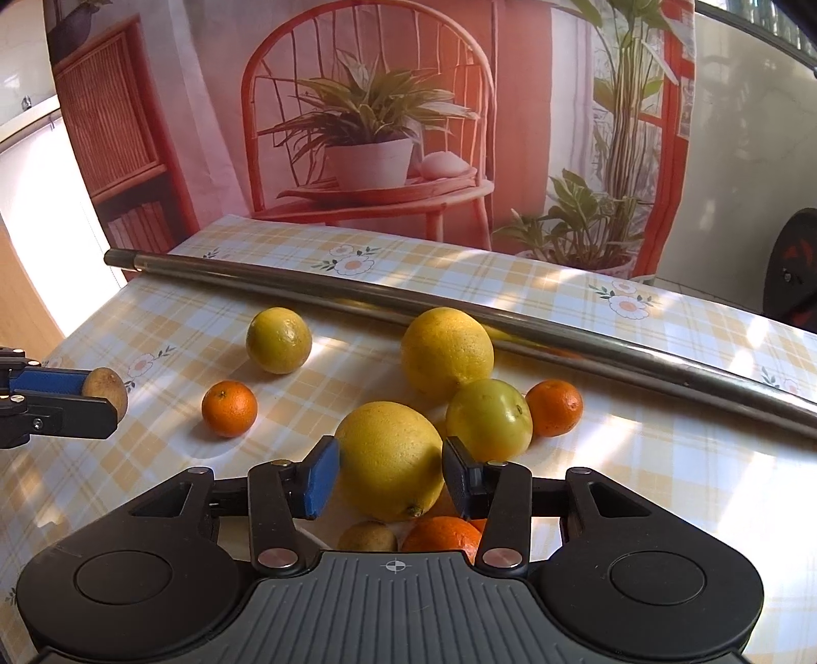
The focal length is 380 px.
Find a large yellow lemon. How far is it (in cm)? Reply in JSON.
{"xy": [389, 476], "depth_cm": 13.3}
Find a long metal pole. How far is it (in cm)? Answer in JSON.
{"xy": [605, 356], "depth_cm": 22.2}
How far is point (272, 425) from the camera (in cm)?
24.2
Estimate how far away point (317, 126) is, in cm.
51.4
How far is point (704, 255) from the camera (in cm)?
93.6
